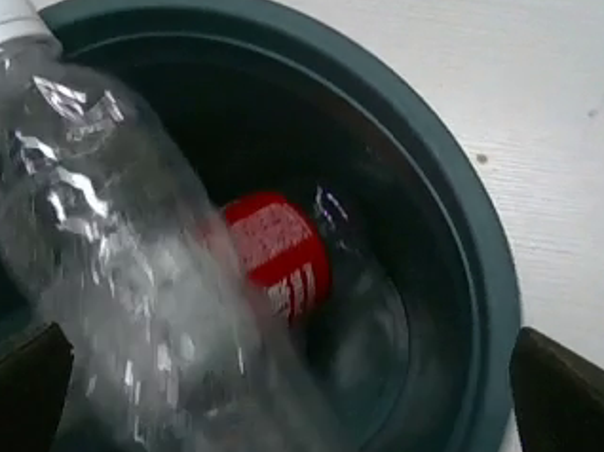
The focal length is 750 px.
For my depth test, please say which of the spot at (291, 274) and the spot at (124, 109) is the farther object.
spot at (291, 274)
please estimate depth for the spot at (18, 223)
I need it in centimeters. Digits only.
21.7
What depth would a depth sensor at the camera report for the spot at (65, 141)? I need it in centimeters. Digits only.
21.2
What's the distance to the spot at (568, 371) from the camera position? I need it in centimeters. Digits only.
11.6
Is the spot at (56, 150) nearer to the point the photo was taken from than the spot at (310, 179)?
yes
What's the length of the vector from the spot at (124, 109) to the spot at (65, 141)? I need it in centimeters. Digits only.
1.9
